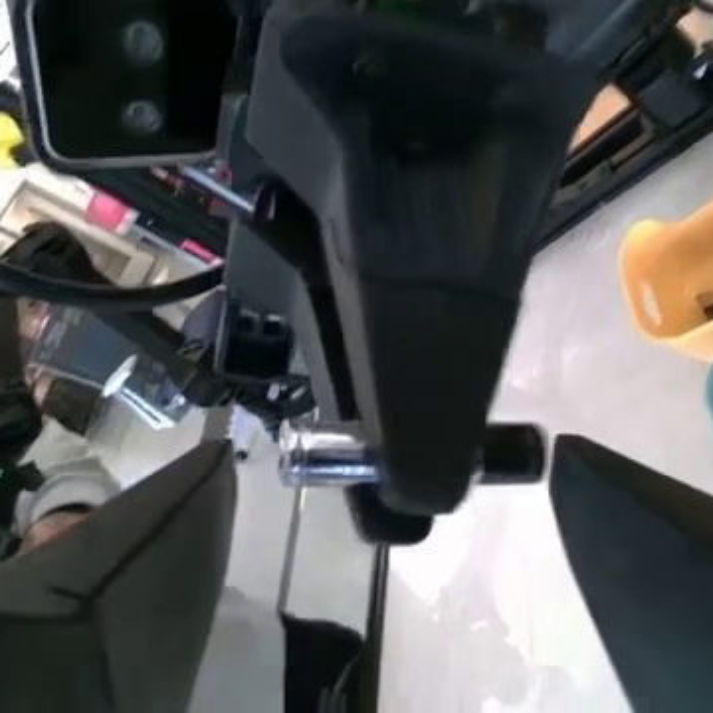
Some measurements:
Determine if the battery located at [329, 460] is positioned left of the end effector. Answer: yes
